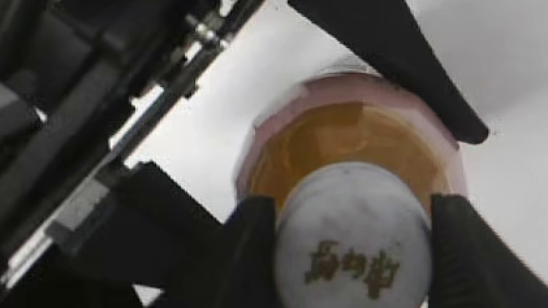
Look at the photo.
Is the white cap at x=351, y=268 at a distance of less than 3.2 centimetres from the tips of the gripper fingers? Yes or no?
yes
